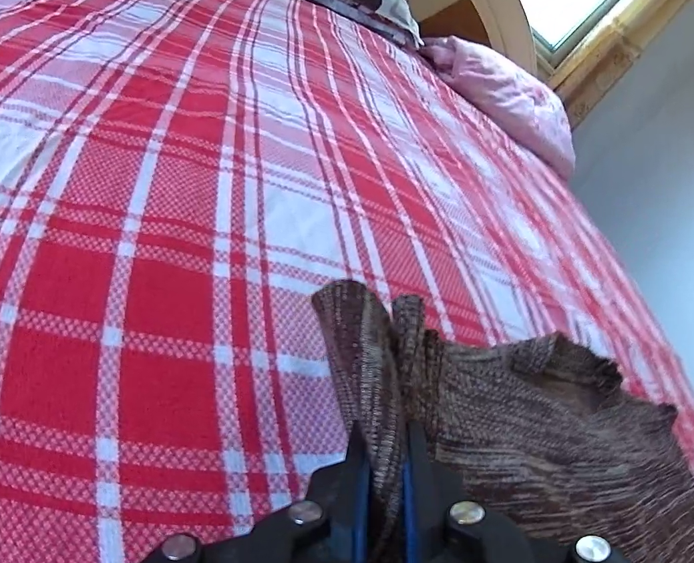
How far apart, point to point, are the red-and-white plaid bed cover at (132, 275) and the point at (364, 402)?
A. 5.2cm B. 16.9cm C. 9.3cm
C

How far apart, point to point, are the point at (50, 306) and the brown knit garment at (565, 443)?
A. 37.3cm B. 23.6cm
B

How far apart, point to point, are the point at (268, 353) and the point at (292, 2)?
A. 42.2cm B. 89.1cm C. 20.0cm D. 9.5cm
B

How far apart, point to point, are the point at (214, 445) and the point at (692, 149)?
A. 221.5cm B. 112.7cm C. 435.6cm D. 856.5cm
A

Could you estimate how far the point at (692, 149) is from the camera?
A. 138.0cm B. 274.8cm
A

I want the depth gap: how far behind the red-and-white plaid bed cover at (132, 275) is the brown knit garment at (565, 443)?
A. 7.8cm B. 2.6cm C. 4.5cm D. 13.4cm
C

